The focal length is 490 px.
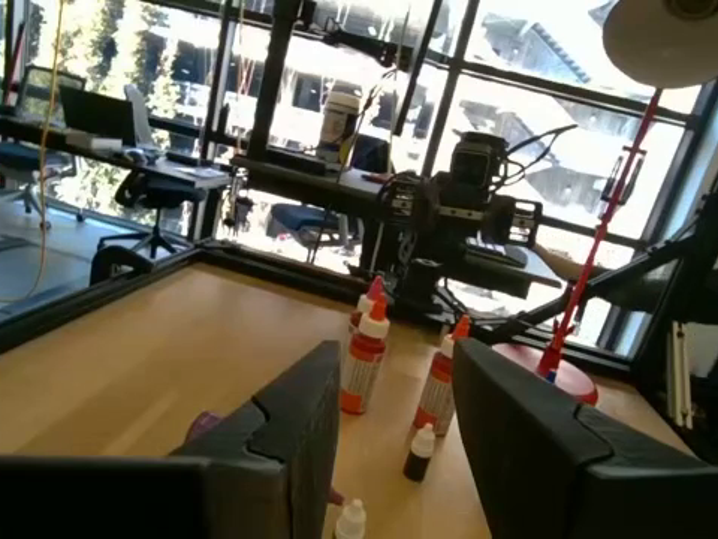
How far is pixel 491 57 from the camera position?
2.597 metres

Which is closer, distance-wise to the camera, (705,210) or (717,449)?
(705,210)

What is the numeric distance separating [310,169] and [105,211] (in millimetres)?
2944

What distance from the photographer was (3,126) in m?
2.110

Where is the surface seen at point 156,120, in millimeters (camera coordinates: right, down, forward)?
(-1375, -1008, 3231)

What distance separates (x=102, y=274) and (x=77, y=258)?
9.232 ft

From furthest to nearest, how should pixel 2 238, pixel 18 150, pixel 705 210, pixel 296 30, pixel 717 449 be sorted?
pixel 18 150 → pixel 2 238 → pixel 296 30 → pixel 717 449 → pixel 705 210

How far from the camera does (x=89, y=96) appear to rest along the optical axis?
2.217 m

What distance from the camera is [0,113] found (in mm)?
2194

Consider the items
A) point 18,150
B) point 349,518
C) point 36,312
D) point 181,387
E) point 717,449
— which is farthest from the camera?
point 18,150

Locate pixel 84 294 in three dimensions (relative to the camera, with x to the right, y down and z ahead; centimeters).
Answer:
(-31.7, 2.9, 54.4)

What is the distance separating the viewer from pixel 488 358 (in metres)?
0.092

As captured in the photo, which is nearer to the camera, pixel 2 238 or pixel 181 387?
pixel 181 387

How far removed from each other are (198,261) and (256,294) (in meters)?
0.138

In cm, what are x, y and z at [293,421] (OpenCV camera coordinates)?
(-0.9, 2.1, 6.6)

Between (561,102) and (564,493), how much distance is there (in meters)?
2.918

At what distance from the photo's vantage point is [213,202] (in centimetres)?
236.9

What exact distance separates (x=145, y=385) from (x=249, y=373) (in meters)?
0.105

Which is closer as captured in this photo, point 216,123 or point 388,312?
point 388,312

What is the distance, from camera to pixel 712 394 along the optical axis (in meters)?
0.761

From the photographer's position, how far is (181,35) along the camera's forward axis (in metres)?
3.116

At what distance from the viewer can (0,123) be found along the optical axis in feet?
6.911

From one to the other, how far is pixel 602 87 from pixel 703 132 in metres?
0.524
